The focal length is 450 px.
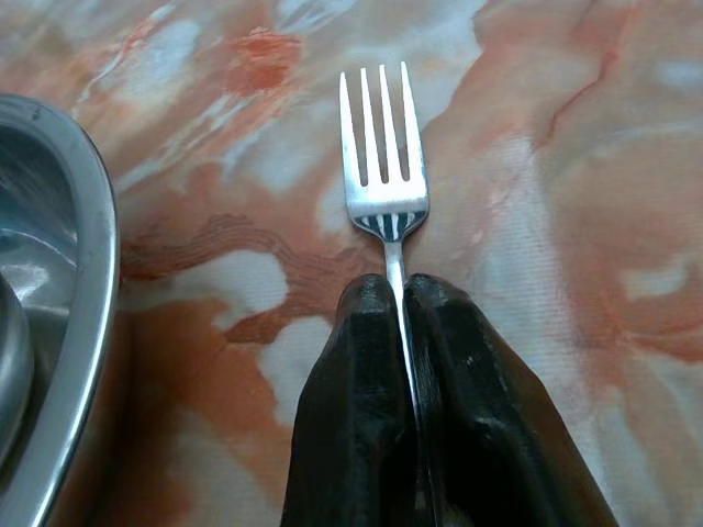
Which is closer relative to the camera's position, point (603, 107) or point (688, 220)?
point (688, 220)

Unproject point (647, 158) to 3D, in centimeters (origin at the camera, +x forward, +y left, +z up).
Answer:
(11.4, -7.6, 2.6)

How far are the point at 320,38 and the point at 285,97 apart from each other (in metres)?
0.032

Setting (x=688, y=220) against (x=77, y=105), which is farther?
(x=77, y=105)

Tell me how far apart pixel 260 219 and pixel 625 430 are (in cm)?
10.2

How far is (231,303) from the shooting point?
119 millimetres

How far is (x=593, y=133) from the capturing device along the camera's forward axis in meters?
0.122

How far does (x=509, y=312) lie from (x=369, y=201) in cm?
4.5

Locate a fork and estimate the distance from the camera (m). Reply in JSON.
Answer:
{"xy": [388, 199], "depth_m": 0.117}

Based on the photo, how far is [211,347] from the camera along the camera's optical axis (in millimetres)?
114

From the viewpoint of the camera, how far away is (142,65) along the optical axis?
0.203 metres

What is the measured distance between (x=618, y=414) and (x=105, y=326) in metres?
0.094

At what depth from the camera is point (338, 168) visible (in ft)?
0.438

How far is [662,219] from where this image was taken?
104 mm

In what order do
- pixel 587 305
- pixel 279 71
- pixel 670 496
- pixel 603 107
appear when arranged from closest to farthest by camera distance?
1. pixel 670 496
2. pixel 587 305
3. pixel 603 107
4. pixel 279 71

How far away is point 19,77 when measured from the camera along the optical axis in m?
0.229

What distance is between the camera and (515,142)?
12.6cm

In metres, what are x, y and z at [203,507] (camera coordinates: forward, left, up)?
(0.093, 0.031, -0.051)
